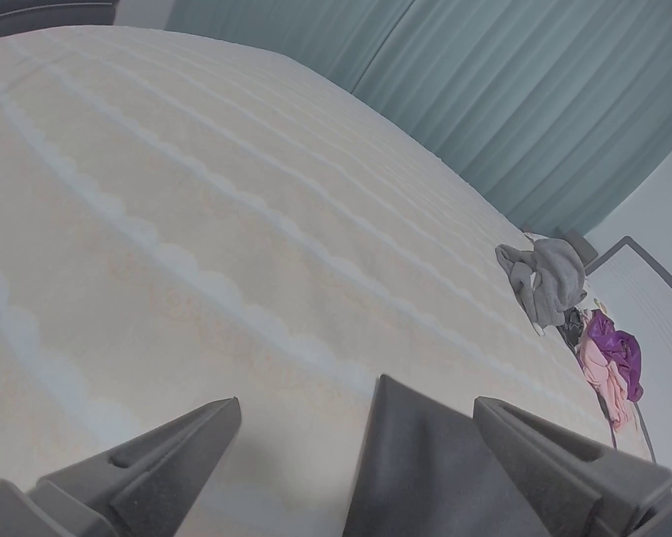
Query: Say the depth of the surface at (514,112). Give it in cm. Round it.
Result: Approximately 105 centimeters.
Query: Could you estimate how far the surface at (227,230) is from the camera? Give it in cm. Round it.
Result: Approximately 15 centimeters.
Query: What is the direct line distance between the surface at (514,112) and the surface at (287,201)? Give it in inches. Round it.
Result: Approximately 60 inches.
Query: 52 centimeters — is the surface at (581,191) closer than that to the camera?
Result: No.
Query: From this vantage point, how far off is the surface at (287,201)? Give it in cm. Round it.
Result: Approximately 21 centimeters.
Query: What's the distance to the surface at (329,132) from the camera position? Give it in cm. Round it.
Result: Approximately 40 centimeters.
